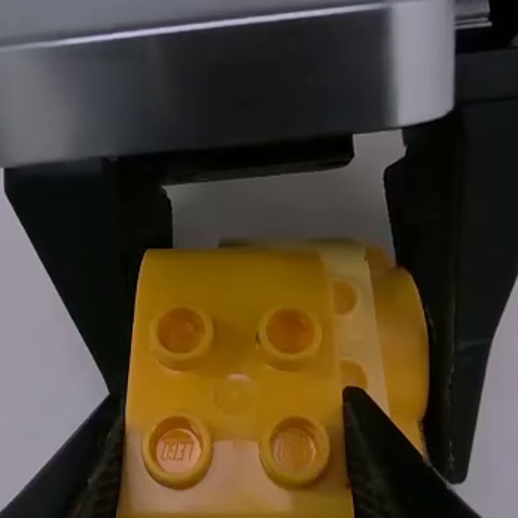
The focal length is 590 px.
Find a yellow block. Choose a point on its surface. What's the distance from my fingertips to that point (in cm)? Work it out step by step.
Where the fingertips would meet: at (238, 424), depth ≈ 9.5 cm
Yellow block: at (234, 448), depth ≈ 8.2 cm
Ahead = object depth - fingertip depth = 8.2 - 9.5 = -1.3 cm
Right of the fingertips ≈ -0.1 cm
Down from the fingertips ≈ -0.1 cm
Straight-line distance = √(ahead² + right² + down²) = √((-1.3)² + (-0.1)² + (-0.1)²) = 1.3 cm
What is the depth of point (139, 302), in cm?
9.5
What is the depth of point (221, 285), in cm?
9.8
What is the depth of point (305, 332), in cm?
9.3
